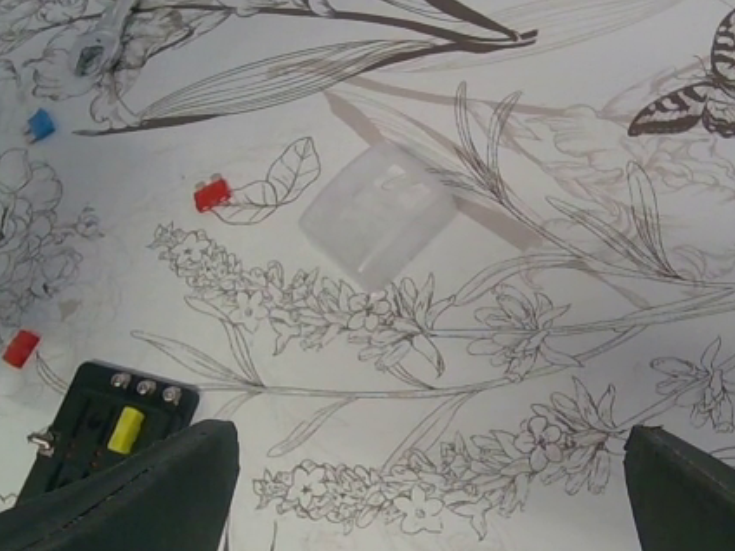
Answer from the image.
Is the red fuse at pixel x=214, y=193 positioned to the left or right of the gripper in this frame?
In the photo, the red fuse at pixel x=214, y=193 is found to the left of the gripper.

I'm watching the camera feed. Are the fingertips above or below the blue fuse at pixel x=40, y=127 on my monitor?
In the 2D image, the fingertips are below the blue fuse at pixel x=40, y=127.

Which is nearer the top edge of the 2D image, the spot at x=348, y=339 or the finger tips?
The spot at x=348, y=339 is nearer the top of the 2D image than the finger tips.

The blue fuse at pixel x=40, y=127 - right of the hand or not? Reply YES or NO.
NO

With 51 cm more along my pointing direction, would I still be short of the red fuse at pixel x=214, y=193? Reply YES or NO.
NO

